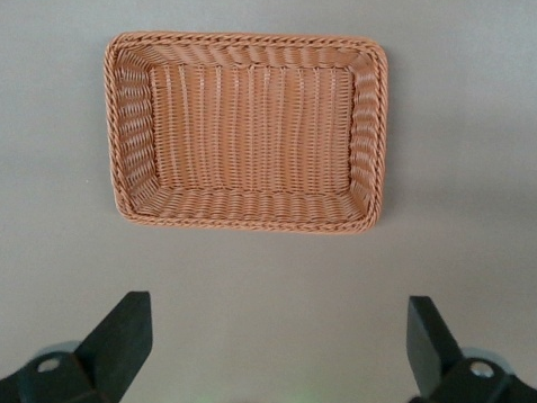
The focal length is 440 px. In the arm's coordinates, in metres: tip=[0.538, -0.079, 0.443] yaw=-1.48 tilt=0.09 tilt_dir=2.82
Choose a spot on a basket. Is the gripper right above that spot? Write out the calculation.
Basket: at (252, 132)
Spot straight below the gripper: (311, 146)
Gap right in the picture ≈ -0.079 m
Gap up in the picture ≈ 0.021 m
Picture right, in the arm's axes = (cos(yaw), sin(yaw)) = (cos(-1.48), sin(-1.48)) = (0.091, -0.996)
Picture up, in the arm's axes = (-sin(yaw), cos(yaw)) = (0.996, 0.091)
Move = gap right · picture right + gap up · picture up = -0.079 · (0.091, -0.996) + 0.021 · (0.996, 0.091) = (0.014, 0.081) m
Goal = tip + move = (0.538, -0.079) + (0.014, 0.081) = (0.552, 0.002) m
Distance to move = √(0.014² + 0.081²) = 0.082 m
Lined up (within 0.02 m)? 0.082 ≥ 0.02, so no
